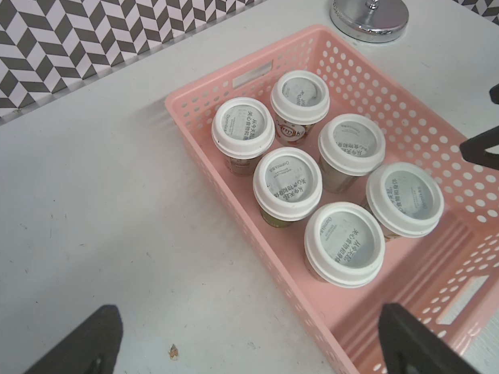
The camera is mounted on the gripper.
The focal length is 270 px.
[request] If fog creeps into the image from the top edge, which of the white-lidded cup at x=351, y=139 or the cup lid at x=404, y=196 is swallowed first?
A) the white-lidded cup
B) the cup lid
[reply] A) the white-lidded cup
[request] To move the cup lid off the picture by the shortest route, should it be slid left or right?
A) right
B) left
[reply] A) right
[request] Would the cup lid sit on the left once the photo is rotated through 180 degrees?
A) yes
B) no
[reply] A) yes
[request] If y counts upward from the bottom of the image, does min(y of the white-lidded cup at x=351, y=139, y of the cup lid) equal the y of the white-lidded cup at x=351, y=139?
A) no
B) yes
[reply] A) no
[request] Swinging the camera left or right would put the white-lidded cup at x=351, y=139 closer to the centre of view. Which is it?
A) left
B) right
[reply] B) right
